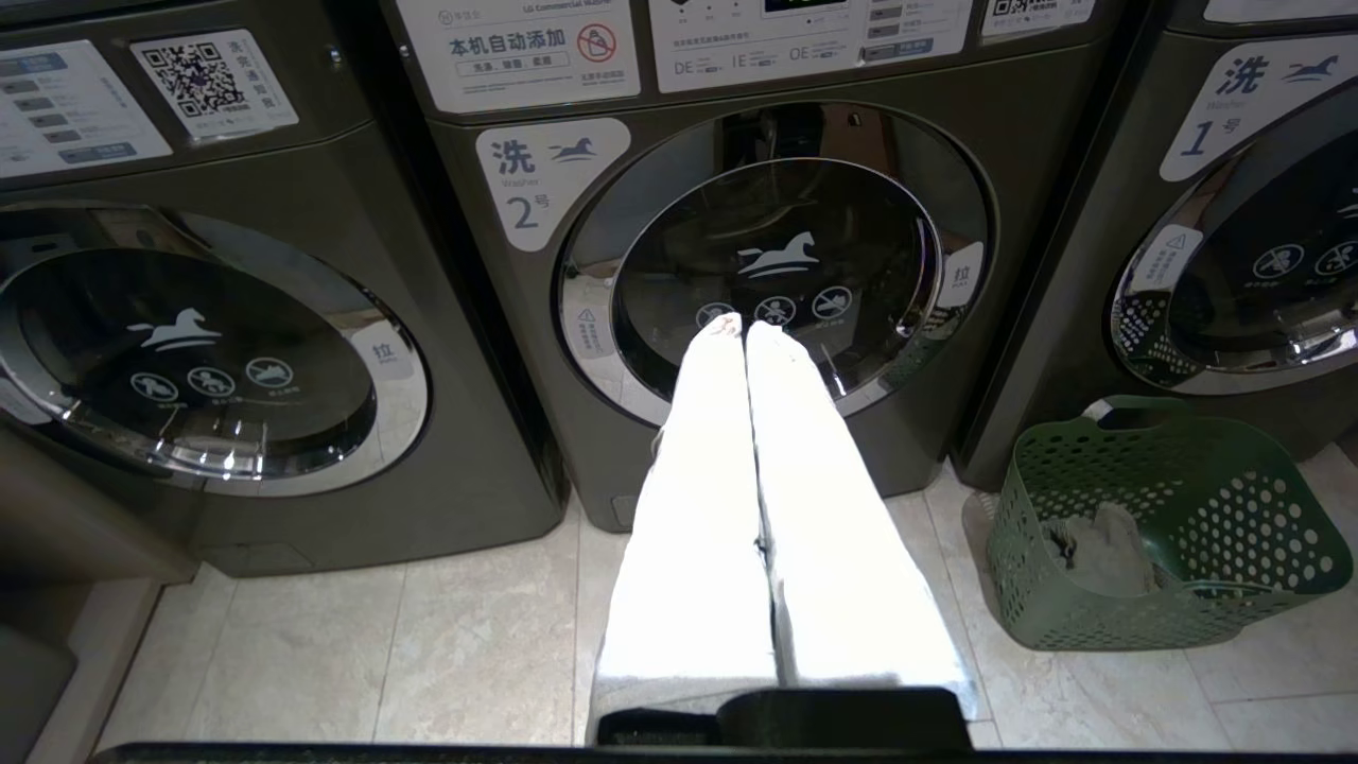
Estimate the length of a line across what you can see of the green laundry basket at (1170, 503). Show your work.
True size ≈ 40.0 cm
Edges: (1170, 399), (1170, 647)
Size in pixels = 647 - 399 = 248 px
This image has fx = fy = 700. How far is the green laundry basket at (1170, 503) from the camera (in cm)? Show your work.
Depth = focal length × true size / size in pixels = 700 × 40.0 / 248 = 112.9 cm
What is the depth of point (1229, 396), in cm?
108.2
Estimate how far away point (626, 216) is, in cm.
76.8
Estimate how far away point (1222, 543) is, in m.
1.119
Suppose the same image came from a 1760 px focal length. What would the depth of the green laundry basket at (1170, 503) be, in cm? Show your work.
Depth = focal length × true size / size in pixels = 1760 × 40.0 / 248 = 283.9 cm
